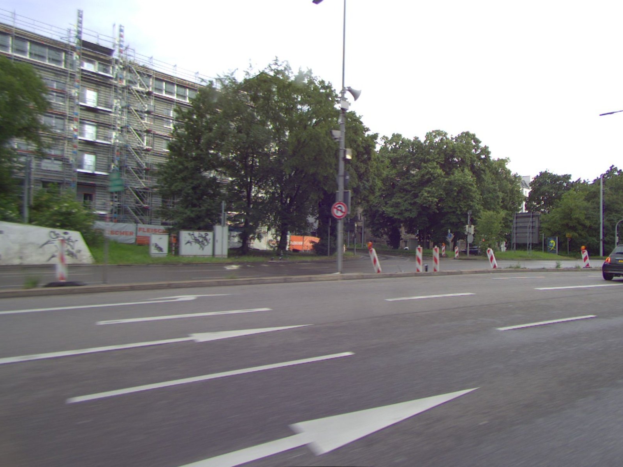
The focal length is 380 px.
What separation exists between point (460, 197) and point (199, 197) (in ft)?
107

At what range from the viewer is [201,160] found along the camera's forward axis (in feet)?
94.4

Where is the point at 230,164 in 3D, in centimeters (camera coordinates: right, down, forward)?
(-663, -549, 3187)

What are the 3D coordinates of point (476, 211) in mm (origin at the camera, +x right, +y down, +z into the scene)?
(20408, -2548, 46480)

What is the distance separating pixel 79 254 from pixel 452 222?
134 feet

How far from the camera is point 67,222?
22.0 m

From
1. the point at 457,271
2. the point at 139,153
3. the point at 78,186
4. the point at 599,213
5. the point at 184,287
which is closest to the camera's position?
the point at 184,287

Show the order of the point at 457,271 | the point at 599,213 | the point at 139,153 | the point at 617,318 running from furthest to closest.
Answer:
the point at 599,213, the point at 139,153, the point at 457,271, the point at 617,318

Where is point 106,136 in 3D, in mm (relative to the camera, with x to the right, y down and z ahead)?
(-21354, -9769, 41137)

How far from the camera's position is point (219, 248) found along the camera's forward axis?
91.4 feet

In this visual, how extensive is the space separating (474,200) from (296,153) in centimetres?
2902

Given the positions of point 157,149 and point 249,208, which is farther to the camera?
point 157,149

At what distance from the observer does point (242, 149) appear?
28.7 metres

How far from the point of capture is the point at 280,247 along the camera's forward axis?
31088 millimetres

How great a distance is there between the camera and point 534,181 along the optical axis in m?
77.7

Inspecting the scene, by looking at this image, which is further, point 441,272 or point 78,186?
point 78,186

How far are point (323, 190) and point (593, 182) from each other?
59.1 meters

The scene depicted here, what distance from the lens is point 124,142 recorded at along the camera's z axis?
133 ft

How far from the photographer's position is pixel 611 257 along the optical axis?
45.1ft

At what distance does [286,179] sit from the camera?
2776 centimetres

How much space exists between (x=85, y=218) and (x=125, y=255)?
3.89m

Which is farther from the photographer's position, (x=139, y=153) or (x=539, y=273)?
(x=139, y=153)

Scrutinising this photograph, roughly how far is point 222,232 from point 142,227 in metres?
12.4
